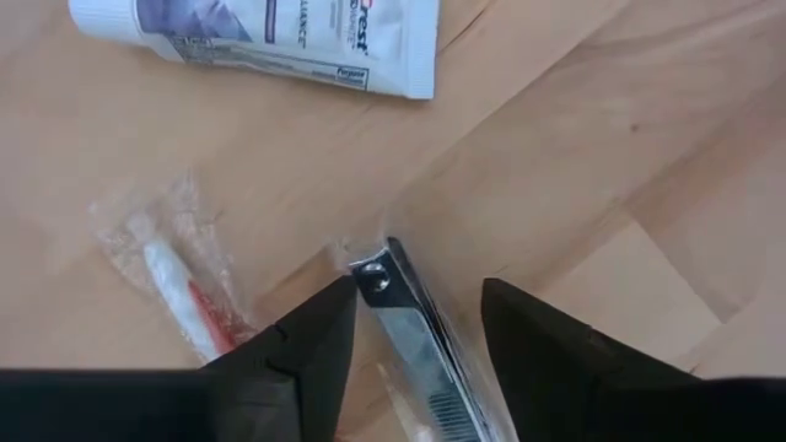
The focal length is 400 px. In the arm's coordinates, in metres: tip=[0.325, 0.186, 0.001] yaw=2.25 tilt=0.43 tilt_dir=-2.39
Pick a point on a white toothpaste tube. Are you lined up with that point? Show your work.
White toothpaste tube: pixel (265, 37)
Spot straight below the gripper: (428, 291)
Gap right in the picture ≈ -0.045 m
Gap up in the picture ≈ 0.071 m
Picture right, in the arm's axes = (cos(yaw), sin(yaw)) = (cos(2.25), sin(2.25)) = (-0.628, 0.778)
Picture up, in the arm's axes = (-sin(yaw), cos(yaw)) = (-0.778, -0.628)
Move = gap right × picture right + gap up × picture up = -0.045 × (-0.628, 0.778) + 0.071 × (-0.778, -0.628) = (-0.027, -0.080) m
Target = tip + move = (0.325, 0.186) + (-0.027, -0.080) = (0.298, 0.106) m
Distance to move = √((-0.027)² + (-0.080)²) = 0.084 m
Lined up (within 0.02 m)? 0.084 ≥ 0.02, so no
